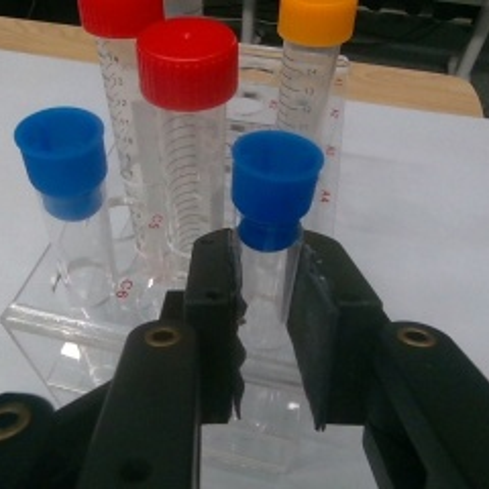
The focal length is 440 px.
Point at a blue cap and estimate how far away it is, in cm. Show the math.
Location: (60, 133)
Edges: (56, 109), (67, 219)
Size in pixels = √((67 - 56)² + (219 - 109)²) = 111 px
Real size ≈ 2.2 cm
Distance = focal length · real size / size in pixels = 440 · 2.2 / 111 = 8.7 cm
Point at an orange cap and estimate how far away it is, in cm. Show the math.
Location: (316, 21)
Edges: (280, 23), (353, 23)
Size in pixels = 353 - 280 = 73 px
Real size ≈ 2.0 cm
Distance = focal length · real size / size in pixels = 440 · 2.0 / 73 = 12.1 cm
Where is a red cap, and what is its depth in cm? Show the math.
Location: (188, 45)
Edges: (139, 64), (237, 64)
Size in pixels = 237 - 139 = 98 px
Real size ≈ 1.9 cm
Distance = focal length · real size / size in pixels = 440 · 1.9 / 98 = 8.5 cm
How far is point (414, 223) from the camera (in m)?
0.23
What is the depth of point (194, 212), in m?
0.10
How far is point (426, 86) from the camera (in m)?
0.36
